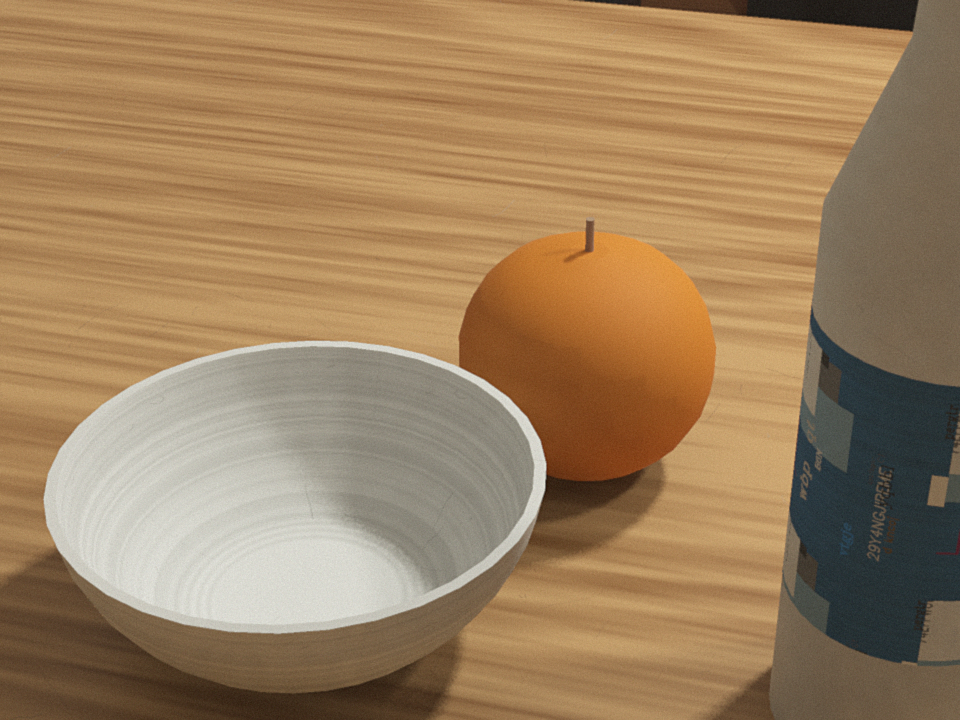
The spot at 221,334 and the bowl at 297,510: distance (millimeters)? 117 mm.
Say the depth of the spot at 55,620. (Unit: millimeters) 466 mm.
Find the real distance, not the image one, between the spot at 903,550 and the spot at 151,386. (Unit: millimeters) 216 mm.
